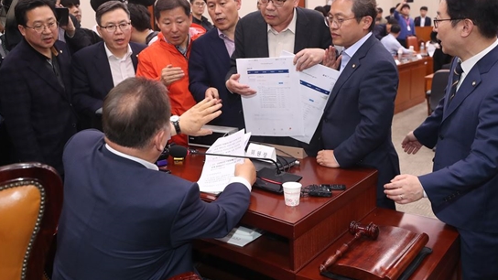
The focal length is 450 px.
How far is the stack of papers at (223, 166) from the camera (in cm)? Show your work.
Edges: (235, 132), (216, 194)
True size ≈ 25.9 cm
Size in the image = √((235 − 216)² + (194 − 132)²) = 65 px
Distance from the camera = focal length × true size / size in the image = 450 × 25.9 / 65 = 179.3 cm
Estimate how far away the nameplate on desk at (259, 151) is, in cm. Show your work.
Edges: (246, 149), (276, 154)
True size ≈ 11.7 cm
Size in the image = √((276 − 246)² + (154 − 149)²) = 30 px
Distance from the camera = focal length × true size / size in the image = 450 × 11.7 / 30 = 175.5 cm
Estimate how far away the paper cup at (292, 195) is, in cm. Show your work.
Edges: (292, 181), (292, 206)
True size ≈ 8.2 cm
Size in the image = 206 − 181 = 25 px
Distance from the camera = focal length × true size / size in the image = 450 × 8.2 / 25 = 147.6 cm
